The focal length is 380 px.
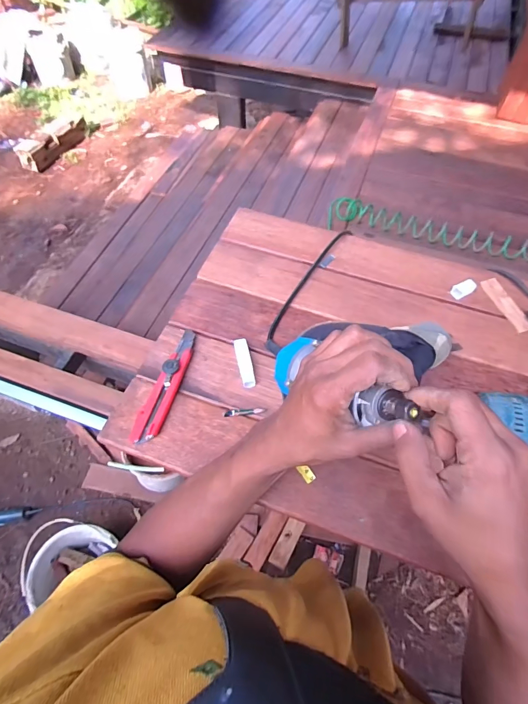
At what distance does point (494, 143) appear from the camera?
145.9 cm

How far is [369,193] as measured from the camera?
52.62 inches

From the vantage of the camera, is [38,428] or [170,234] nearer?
[38,428]

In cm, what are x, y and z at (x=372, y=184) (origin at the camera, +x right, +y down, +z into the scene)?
(38.6, -59.7, 136.6)

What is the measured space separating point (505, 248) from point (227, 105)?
161.4cm

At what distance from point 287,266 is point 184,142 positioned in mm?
1960

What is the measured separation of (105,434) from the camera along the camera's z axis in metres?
0.46

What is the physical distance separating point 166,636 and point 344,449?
0.586ft

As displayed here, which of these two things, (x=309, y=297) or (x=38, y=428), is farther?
(x=38, y=428)

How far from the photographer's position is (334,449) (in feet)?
1.03

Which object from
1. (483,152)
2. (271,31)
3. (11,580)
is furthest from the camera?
(271,31)

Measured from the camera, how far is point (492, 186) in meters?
1.35

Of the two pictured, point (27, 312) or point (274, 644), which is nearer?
point (274, 644)

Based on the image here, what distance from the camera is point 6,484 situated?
1379 millimetres

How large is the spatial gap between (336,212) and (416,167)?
1.424 ft

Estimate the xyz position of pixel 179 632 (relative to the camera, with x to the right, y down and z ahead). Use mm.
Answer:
(-55, 184, 250)

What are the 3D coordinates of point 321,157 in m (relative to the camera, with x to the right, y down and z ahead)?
(0.243, -0.822, 1.618)

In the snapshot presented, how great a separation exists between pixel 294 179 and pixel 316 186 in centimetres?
10.4

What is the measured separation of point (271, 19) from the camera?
2.07m

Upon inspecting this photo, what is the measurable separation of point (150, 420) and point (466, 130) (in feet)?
5.58

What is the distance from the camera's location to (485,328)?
21.91 inches

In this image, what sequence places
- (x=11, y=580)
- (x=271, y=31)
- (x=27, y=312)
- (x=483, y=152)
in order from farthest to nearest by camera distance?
1. (x=271, y=31)
2. (x=483, y=152)
3. (x=11, y=580)
4. (x=27, y=312)

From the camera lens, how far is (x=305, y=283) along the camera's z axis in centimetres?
59.2
